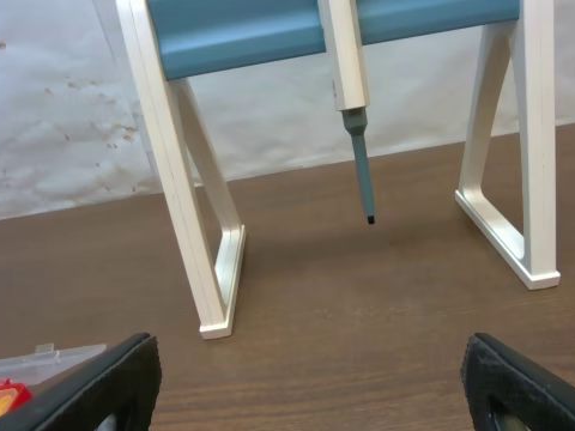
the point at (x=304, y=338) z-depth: 13.0 in.
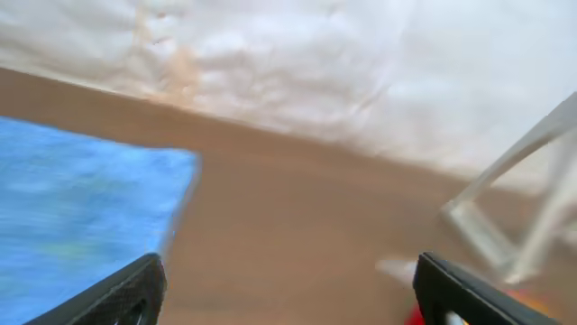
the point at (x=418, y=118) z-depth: 25.4 in.
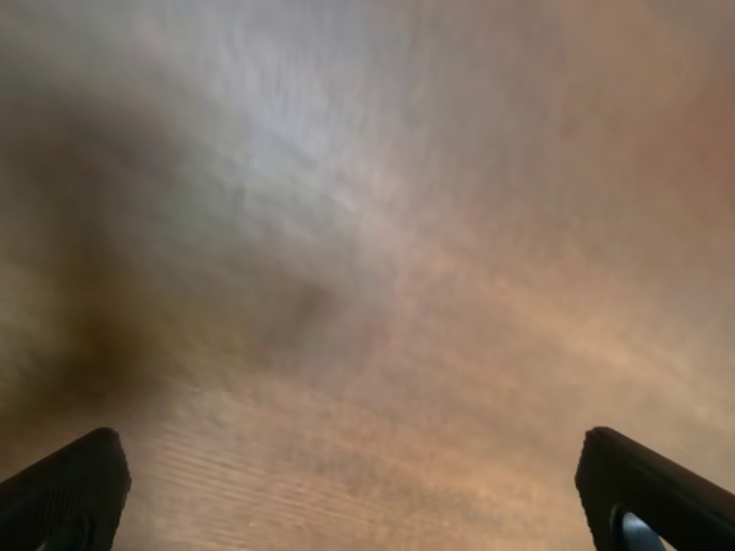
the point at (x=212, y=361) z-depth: 5.6 in.
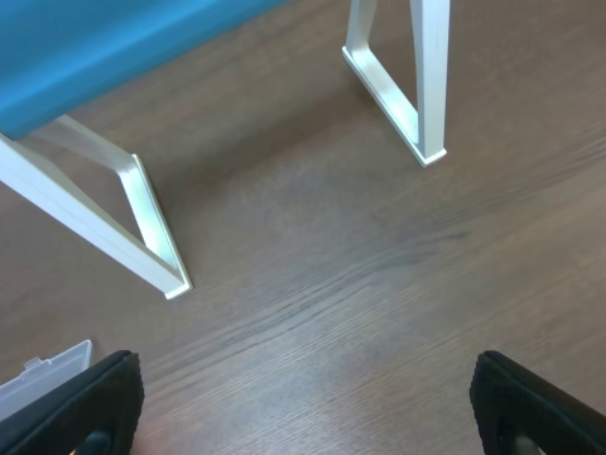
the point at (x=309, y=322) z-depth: 15.2 in.
